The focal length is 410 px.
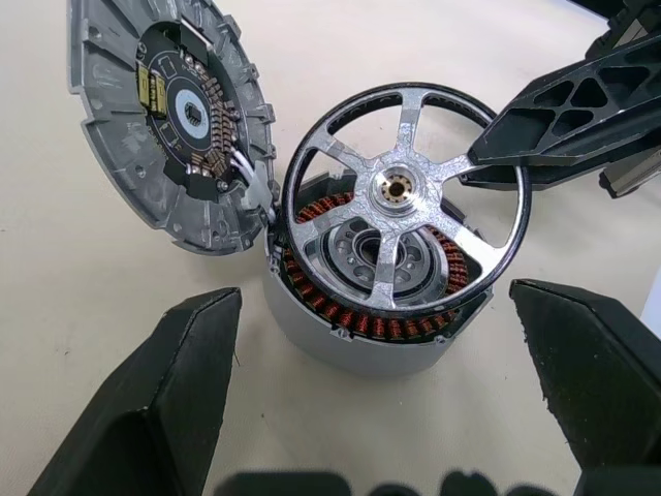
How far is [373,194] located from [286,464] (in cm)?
8.2

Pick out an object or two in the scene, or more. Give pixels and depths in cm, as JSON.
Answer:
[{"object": "spoked rotor", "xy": [404, 229], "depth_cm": 12.1}, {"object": "motor housing", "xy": [362, 329], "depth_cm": 11.5}, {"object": "lid", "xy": [166, 113], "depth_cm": 10.2}]

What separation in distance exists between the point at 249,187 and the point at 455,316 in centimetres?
7.2

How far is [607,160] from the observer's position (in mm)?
116

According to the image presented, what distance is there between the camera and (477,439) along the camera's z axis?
134 millimetres

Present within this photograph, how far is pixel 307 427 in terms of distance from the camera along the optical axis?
0.12 meters

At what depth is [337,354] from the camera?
0.12 m

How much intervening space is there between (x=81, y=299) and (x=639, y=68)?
17.5cm

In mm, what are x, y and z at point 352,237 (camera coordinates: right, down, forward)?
(7, -4, 128)

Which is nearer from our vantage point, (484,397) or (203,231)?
(203,231)

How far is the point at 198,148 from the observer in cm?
11.3

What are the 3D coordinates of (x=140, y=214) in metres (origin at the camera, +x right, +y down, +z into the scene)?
(-0.039, -0.007, 0.084)

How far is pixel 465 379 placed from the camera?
0.14 meters

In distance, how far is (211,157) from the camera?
4.56 inches

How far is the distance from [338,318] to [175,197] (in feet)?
0.18

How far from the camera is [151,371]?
0.06 meters
